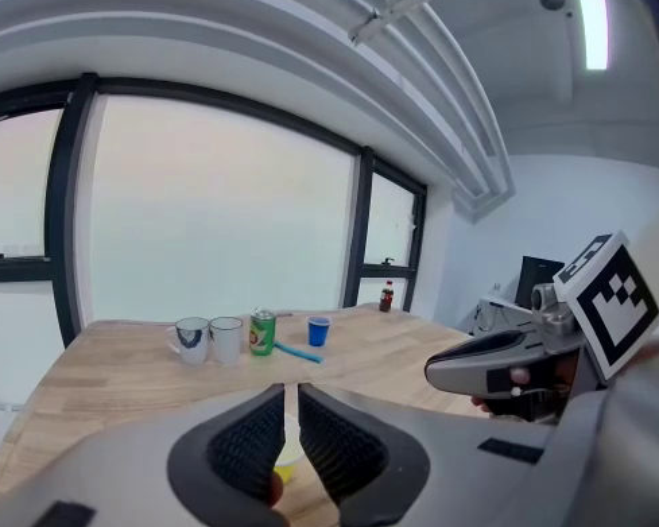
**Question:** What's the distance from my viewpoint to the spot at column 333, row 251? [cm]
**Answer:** Roughly 141.8 cm.

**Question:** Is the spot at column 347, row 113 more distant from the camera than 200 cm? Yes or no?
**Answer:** No.

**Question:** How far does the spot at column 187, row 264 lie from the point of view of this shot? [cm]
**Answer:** Roughly 82.3 cm.

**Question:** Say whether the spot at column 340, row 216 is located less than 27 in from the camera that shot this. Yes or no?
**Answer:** No.

